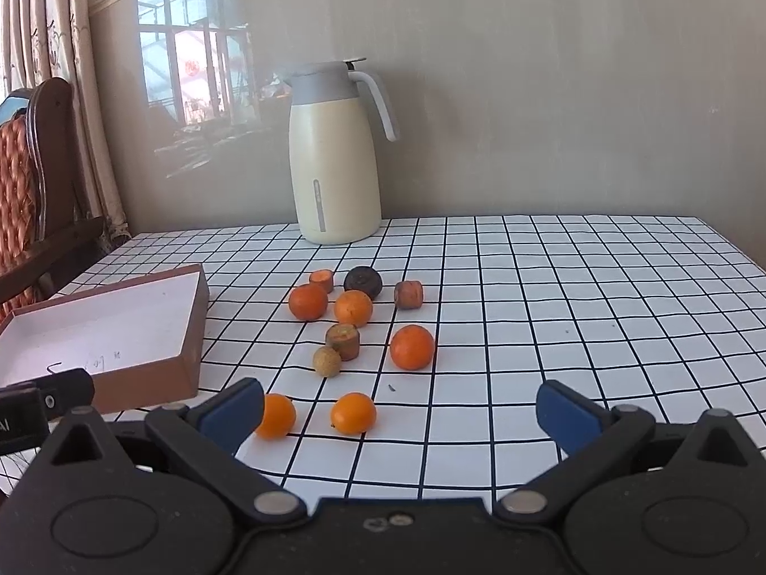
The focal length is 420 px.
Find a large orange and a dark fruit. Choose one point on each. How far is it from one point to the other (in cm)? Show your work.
Large orange: pixel (410, 344), depth ≈ 34.8 cm
Dark fruit: pixel (360, 278), depth ≈ 46.5 cm
Difference across the image ≈ 7.7 cm
Depth difference = 46.5 − 34.8 = 11.7 cm
Straight-line distance = √(difference across the image² + depth difference²) = √(7.7² + 11.7²) = 14.0 cm
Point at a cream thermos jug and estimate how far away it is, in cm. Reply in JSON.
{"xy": [332, 148], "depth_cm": 56.3}
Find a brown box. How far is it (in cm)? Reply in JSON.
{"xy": [134, 334], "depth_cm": 42.8}
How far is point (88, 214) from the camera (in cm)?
74.4
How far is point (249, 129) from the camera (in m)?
0.699
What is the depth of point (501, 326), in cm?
40.7
